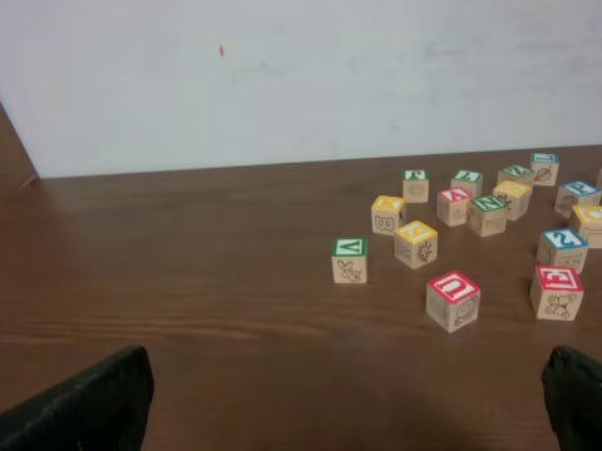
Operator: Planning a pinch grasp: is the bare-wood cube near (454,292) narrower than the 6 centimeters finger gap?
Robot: Yes.
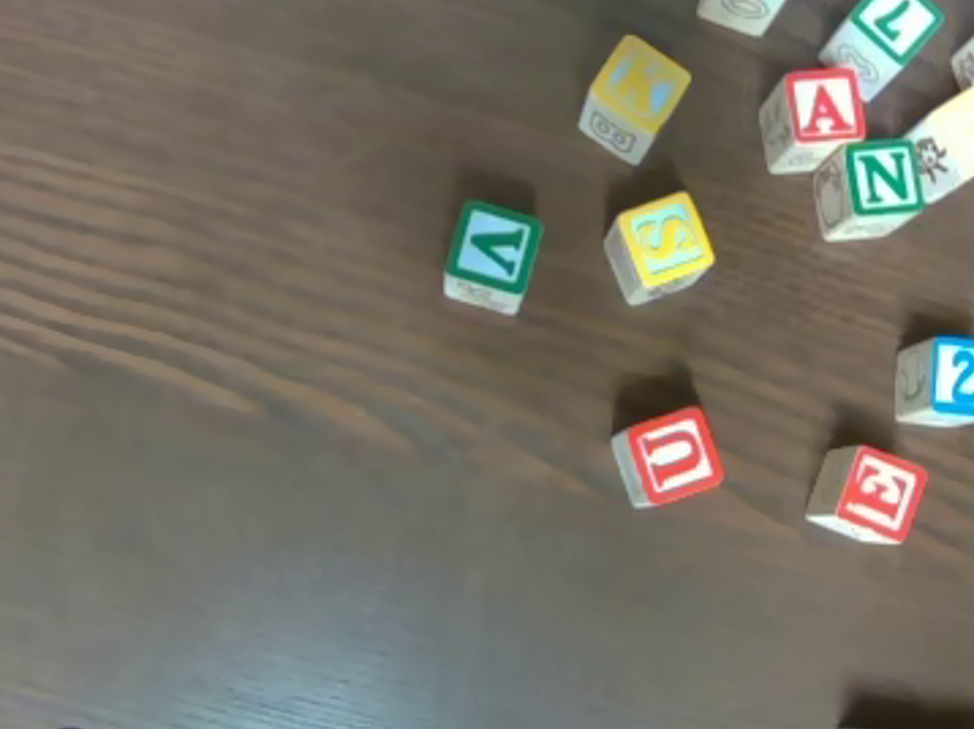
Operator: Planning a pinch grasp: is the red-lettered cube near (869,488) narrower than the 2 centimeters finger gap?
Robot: No.
